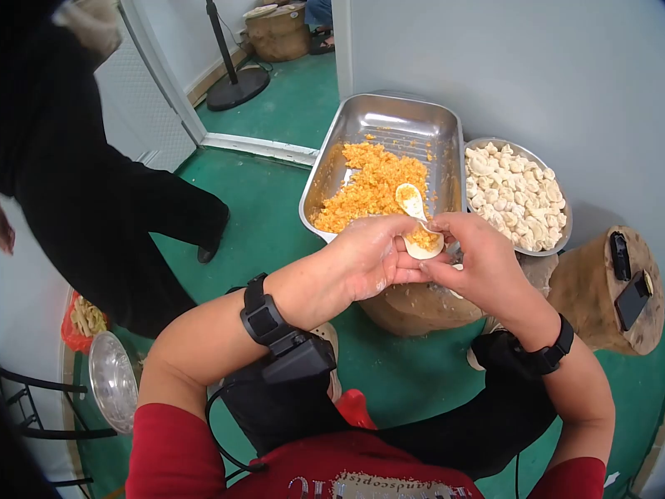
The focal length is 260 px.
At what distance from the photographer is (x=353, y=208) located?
41.9 cm

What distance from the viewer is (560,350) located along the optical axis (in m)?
0.155

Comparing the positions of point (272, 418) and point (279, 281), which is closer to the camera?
point (279, 281)

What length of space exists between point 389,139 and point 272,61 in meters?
1.606

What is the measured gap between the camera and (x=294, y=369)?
20.4 cm

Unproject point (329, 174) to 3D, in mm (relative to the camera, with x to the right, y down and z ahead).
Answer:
(-7, -130, 430)

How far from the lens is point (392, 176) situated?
1.351ft

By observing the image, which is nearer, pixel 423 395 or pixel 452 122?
pixel 452 122

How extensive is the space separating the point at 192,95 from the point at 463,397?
203.3cm

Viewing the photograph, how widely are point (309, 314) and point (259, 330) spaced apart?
1.82 inches

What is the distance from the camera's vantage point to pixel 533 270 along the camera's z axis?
35.3 cm

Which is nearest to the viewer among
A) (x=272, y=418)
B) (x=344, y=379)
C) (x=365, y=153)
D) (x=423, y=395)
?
(x=272, y=418)

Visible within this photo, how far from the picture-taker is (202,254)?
0.860m

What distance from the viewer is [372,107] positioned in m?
0.498

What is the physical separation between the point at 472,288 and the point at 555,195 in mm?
369

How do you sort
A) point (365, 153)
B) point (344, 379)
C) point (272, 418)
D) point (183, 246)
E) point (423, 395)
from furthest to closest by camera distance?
1. point (183, 246)
2. point (344, 379)
3. point (423, 395)
4. point (365, 153)
5. point (272, 418)

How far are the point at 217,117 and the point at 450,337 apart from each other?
1542 mm

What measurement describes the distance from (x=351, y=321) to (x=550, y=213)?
587mm

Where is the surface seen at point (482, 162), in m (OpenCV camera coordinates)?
(0.282, -0.169, 0.405)

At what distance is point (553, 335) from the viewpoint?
0.164 metres

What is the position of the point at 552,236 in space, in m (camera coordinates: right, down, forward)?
(0.386, -0.025, 0.328)

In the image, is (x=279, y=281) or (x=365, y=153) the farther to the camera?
(x=365, y=153)

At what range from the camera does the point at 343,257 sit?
0.212 m
